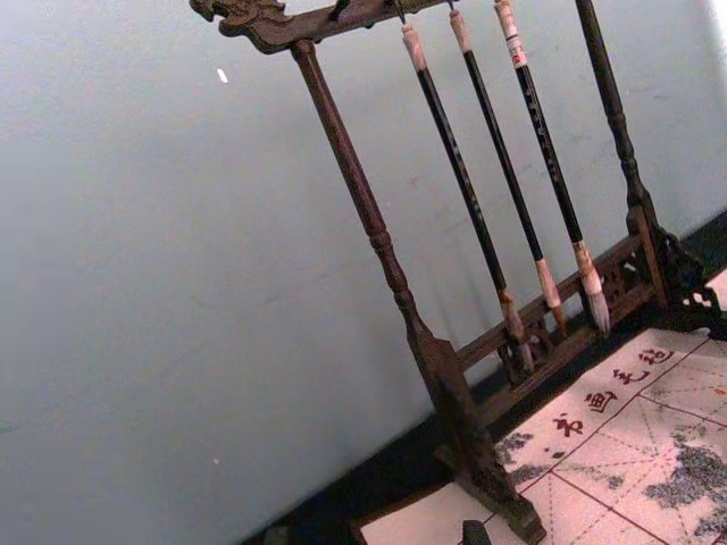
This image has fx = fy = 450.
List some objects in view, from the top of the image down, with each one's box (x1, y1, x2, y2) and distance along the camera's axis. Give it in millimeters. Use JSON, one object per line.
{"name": "calligraphy brush", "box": [494, 0, 610, 334], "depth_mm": 312}
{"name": "wooden brush rack", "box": [190, 0, 727, 544], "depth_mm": 340}
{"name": "white calligraphy felt mat", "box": [360, 329, 727, 545], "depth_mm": 256}

